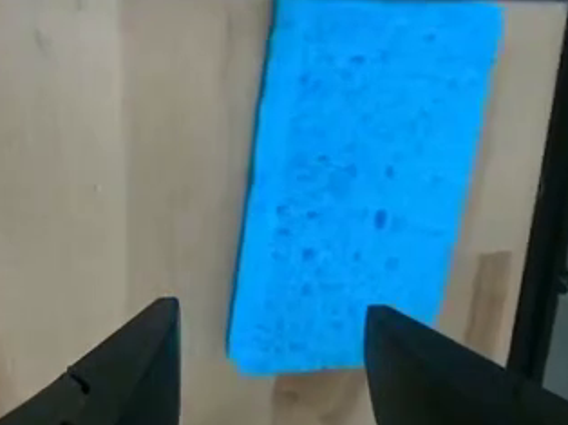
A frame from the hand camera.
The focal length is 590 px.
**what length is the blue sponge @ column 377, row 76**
Around 9.9 cm.

